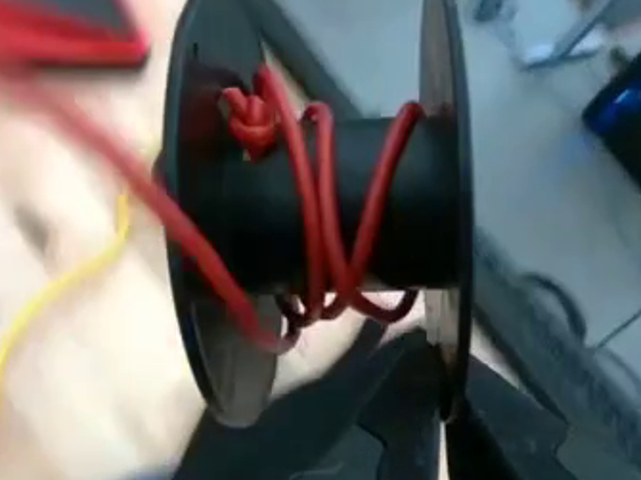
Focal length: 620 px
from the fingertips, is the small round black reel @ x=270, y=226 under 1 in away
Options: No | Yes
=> No
